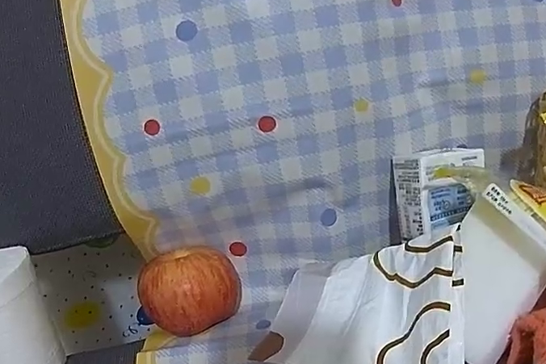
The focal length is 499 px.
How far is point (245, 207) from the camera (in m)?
0.399
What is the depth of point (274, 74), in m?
0.342
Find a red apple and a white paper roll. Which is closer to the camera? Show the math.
Red apple: pixel (190, 292), depth ≈ 37.1 cm
White paper roll: pixel (6, 323), depth ≈ 31.4 cm
Comparison: 31.4 < 37.1
Closer to the camera: white paper roll
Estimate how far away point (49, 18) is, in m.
0.301
